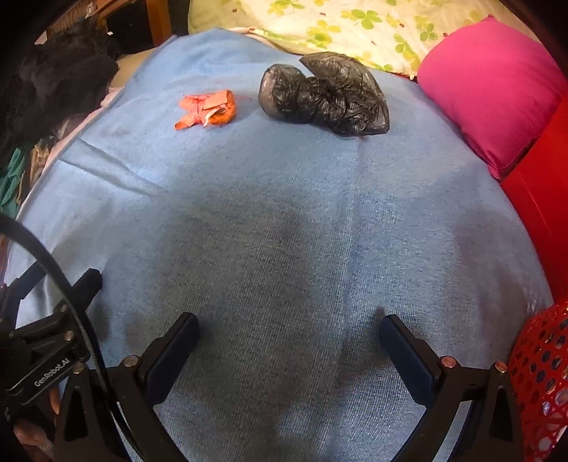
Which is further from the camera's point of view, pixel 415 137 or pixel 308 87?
pixel 415 137

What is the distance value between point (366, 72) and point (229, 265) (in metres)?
0.202

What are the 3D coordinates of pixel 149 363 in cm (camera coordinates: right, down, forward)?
(-5.1, 4.1, 6.1)

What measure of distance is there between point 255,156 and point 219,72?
31.5 centimetres

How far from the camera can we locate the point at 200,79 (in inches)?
11.30

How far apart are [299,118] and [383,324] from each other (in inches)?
7.33

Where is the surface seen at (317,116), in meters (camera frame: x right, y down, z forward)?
(0.028, -0.122, 0.171)

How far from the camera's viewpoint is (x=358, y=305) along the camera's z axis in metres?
0.113

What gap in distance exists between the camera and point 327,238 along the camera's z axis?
130mm

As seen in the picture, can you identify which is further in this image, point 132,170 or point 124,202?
point 132,170

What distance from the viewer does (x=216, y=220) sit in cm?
13.8

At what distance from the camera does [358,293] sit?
4.56 inches

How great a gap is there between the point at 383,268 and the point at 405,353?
5.8 centimetres

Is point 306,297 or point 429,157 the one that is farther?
point 429,157

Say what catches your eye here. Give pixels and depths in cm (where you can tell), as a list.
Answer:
- blue blanket [284, 213]: 13.9 cm
- red perforated basket [540, 384]
- black bag [325, 94]: 15.3 cm
- orange wrapper [208, 109]: 18.4 cm

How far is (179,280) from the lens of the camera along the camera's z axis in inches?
4.72

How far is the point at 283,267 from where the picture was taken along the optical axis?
0.401ft

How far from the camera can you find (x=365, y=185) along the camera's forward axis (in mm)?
149
